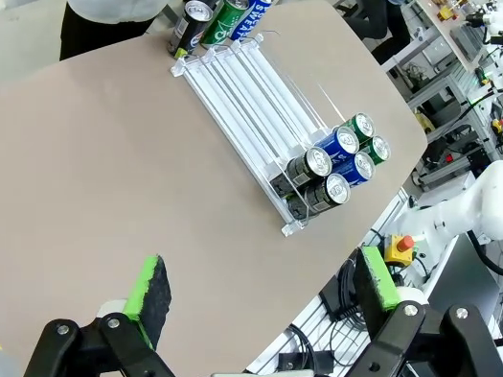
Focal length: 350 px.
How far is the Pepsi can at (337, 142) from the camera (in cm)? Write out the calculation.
Real size ≈ 5.3 cm
Endpoints: (330, 133), (349, 157)
Size in pixels = √((349 - 330)² + (157 - 133)²) = 31 px
Distance from the camera = focal length × real size / size in pixels = 350 × 5.3 / 31 = 59.8 cm
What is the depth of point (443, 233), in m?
0.858
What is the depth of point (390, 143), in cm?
89.5
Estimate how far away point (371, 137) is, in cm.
62.3
